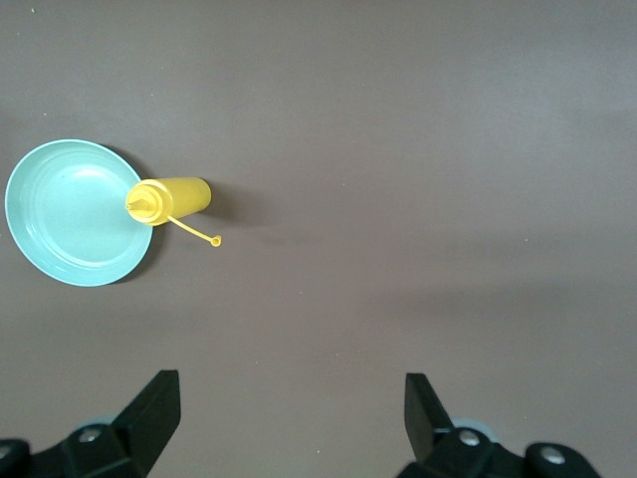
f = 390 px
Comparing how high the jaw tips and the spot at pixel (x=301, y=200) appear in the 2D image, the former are lower.
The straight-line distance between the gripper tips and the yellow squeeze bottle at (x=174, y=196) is 30 centimeters.
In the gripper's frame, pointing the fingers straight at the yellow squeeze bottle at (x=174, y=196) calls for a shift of 14 centimeters to the left and 8 centimeters up.
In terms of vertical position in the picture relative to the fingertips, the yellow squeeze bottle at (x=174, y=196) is further up.
